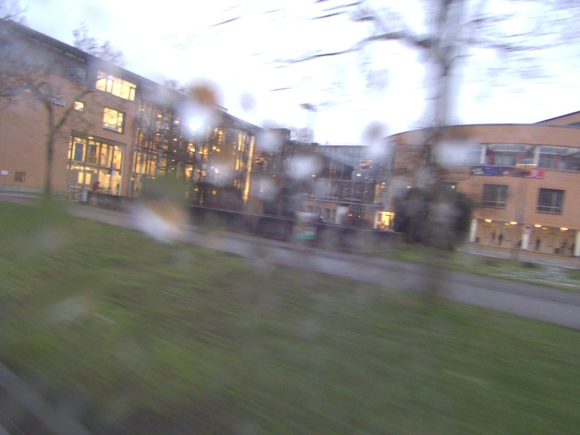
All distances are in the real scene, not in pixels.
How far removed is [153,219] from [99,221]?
5749 mm

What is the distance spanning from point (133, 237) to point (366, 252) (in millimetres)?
7527

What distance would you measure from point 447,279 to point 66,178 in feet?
134

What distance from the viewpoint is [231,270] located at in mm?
7282

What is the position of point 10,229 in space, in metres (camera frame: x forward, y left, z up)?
(9.61, 7.14, -0.31)

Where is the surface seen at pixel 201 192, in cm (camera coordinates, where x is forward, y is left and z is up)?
(2702, 656, 177)

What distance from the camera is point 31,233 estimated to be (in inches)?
368

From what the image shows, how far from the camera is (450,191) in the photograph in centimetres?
503

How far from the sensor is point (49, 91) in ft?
41.8

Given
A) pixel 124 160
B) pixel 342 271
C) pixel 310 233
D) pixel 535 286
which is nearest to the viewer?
pixel 342 271

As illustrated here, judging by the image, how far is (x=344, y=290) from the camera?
6060 mm

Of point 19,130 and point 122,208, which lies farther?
point 19,130

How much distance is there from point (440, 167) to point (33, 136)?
3988cm

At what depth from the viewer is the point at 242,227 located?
52.5 ft

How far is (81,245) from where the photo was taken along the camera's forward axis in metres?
8.45

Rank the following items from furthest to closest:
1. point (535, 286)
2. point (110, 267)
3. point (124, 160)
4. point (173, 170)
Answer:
point (124, 160)
point (173, 170)
point (535, 286)
point (110, 267)

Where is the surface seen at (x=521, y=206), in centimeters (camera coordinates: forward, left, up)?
(3555, -2387, 110)

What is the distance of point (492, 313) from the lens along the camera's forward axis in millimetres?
5432

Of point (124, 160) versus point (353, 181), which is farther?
point (124, 160)

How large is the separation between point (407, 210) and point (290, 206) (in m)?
7.23

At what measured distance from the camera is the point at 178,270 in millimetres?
6870

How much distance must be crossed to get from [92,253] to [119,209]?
1507cm

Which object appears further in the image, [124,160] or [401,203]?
[124,160]
